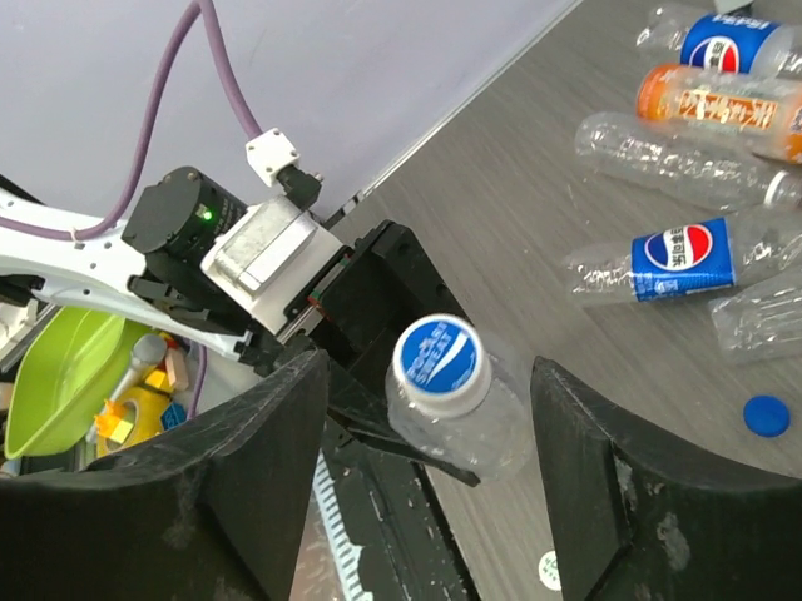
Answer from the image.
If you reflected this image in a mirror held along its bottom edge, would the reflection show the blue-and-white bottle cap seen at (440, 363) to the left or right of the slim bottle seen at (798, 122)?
left
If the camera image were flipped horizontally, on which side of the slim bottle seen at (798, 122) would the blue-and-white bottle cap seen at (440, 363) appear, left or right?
right
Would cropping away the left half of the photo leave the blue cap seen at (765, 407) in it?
yes
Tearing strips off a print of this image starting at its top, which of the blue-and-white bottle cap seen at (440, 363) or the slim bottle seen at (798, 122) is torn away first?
the slim bottle
